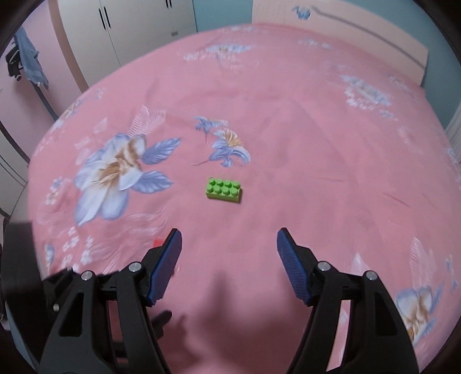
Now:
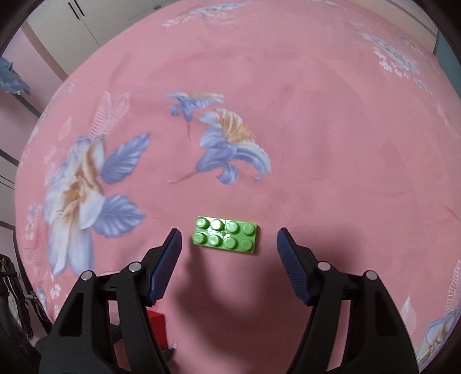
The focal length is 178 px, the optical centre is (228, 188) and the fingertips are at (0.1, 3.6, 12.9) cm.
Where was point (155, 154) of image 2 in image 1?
[184, 150]
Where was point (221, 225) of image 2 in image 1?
[221, 182]
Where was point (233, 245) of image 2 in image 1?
[227, 191]
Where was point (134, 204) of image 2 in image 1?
[166, 176]
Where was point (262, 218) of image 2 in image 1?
[243, 183]
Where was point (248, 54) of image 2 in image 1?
[246, 95]
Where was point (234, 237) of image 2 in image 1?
[228, 188]
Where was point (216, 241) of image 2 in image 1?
[218, 189]
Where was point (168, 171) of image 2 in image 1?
[191, 159]
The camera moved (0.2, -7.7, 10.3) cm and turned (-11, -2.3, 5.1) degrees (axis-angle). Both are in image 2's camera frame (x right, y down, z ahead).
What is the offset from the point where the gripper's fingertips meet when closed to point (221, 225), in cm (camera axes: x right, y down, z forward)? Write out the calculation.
Same point in image 1: (221, 182)
Lens distortion: small
Corrected for the turn = (221, 182) rotated by (11, 2.3, -5.1) degrees = (226, 148)
Disparity in y = 148 − 225 = -77 px
Pixels from centre = 148 − 188 = -40 px
Depth = (focal length × move down − pixels from centre × move ahead) ÷ disparity = (178 × (-7.7) − (-40) × 10.3) ÷ (-77) = (-1370.6 − (-412)) ÷ (-77) = -958.6 ÷ (-77) = 12.4 cm
Right of the camera = (x − centre x) × depth ÷ focal length = (221 − 228) × 12.4 ÷ 178 = -0.5 cm
Down from the camera = (y − centre y) × depth ÷ focal length = (225 − 188) × 12.4 ÷ 178 = 2.6 cm
Offset = (right, down, depth) − fingertips = (-0.5, 2.6, 12.4) − (0.1, 3.6, 12.9) = (-0.6, -1.0, -0.5) cm
Is that point where the fingertips would close? maybe
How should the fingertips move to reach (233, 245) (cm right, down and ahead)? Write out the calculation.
Same point in image 1: (227, 191)
Lens distortion: small
Corrected for the turn = (227, 191) rotated by (11, 2.3, -5.1) degrees = (233, 156)
Disparity in y = 156 − 245 = -89 px
Pixels from centre = 156 − 188 = -32 px
Depth = (focal length × move down − pixels from centre × move ahead) ÷ disparity = (178 × (-7.7) − (-32) × 10.3) ÷ (-89) = (-1370.6 − (-329.6)) ÷ (-89) = -1041 ÷ (-89) = 11.7 cm
Right of the camera ≈ 0.3 cm
Down from the camera ≈ 3.9 cm
Offset = (right, down, depth) − fingertips = (0.3, 3.9, 11.7) − (0.1, 3.6, 12.9) = (0.2, 0.3, -1.2) cm
Is that point where the fingertips would close? yes
